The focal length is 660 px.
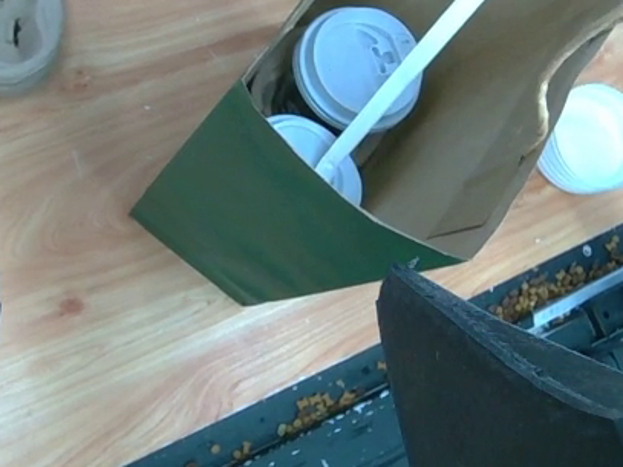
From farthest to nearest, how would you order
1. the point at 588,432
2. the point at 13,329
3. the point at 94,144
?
the point at 94,144 > the point at 13,329 > the point at 588,432

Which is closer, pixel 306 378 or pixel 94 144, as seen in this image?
pixel 94 144

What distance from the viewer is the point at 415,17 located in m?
0.459

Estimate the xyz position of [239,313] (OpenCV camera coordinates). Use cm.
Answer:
(-5.5, 5.9, 49.9)

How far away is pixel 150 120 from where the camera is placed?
496 mm

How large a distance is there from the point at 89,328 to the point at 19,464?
3.93 inches

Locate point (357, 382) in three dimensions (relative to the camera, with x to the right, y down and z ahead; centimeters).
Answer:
(3.3, 11.5, 53.7)

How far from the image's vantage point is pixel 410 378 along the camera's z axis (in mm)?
134

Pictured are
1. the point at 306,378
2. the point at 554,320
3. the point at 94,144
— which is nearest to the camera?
the point at 94,144

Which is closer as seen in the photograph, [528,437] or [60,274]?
[528,437]

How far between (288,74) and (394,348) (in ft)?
1.118

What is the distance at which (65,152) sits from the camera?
1.528 ft

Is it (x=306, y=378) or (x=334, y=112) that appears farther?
(x=306, y=378)

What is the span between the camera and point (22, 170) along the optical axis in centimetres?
45.1

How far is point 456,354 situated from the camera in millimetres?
113

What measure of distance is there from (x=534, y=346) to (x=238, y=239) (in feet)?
0.908

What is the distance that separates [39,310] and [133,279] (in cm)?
7.0

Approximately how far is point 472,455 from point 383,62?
1.237 ft

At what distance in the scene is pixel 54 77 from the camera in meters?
0.472

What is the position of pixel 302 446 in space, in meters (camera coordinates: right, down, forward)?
(-0.009, 0.156, 0.502)

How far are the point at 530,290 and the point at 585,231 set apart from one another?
0.258 feet

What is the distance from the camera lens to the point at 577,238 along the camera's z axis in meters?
0.636

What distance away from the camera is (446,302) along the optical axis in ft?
0.408
